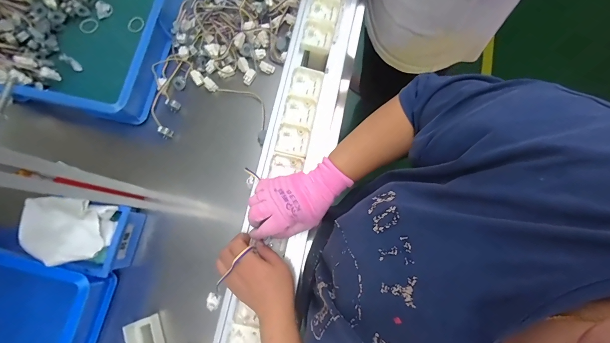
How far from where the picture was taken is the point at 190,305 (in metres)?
0.670

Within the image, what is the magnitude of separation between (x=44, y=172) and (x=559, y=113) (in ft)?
1.740

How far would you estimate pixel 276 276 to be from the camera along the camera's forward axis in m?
0.364

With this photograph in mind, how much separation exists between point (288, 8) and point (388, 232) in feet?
1.874

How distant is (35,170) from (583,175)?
521mm

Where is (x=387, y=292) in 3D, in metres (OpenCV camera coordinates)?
(0.071, 0.105, 0.245)

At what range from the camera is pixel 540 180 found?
17.6cm

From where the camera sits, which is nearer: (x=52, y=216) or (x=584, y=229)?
(x=584, y=229)

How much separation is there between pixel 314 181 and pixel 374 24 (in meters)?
0.484

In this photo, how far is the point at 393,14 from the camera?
601mm

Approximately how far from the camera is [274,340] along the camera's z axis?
0.341 meters

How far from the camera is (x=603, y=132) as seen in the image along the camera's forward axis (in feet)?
0.554

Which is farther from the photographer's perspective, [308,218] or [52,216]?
[52,216]

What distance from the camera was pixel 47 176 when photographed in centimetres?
35.9

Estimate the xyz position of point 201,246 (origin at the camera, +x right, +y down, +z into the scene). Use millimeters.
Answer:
(-274, 198, 745)

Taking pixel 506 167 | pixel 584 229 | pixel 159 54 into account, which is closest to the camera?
pixel 584 229

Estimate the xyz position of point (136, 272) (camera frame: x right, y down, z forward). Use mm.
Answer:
(-347, 207, 581)

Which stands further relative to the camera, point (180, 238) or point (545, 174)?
point (180, 238)

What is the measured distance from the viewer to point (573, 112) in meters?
0.191

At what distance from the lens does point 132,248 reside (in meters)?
0.545

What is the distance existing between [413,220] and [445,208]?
2.9 cm

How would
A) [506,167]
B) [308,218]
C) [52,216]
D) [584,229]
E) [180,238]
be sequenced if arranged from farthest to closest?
1. [180,238]
2. [52,216]
3. [308,218]
4. [506,167]
5. [584,229]

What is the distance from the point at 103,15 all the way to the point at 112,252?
1.807 feet
